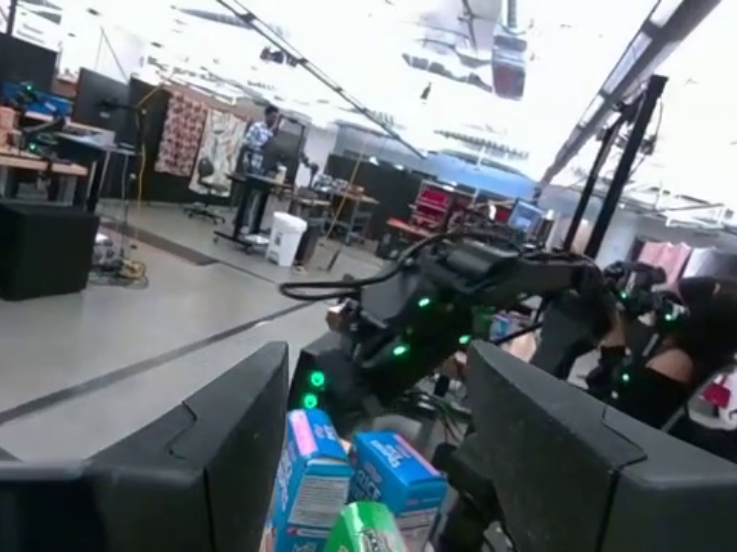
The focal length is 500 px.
<question>Which is the closer of the two, the shelf boxes at column 312, row 479 or the spot at pixel column 57, row 321?</question>
<answer>shelf boxes at column 312, row 479</answer>
<question>What's the depth of the spot at pixel column 238, row 236 in this frame (metres)?</question>
<answer>5.55</answer>
<question>In this image, is the spot at pixel column 507, row 92 over 3 m away from the camera? Reply YES or NO.</question>
<answer>YES</answer>
<question>Which is at a greater distance from the camera, the spot at pixel column 478, row 529 or the spot at pixel column 63, row 344?</question>
<answer>spot at pixel column 63, row 344</answer>
<question>Please tell me the depth of the spot at pixel column 163, row 261 as seen from the camera. Use metres.</question>
<answer>4.32</answer>
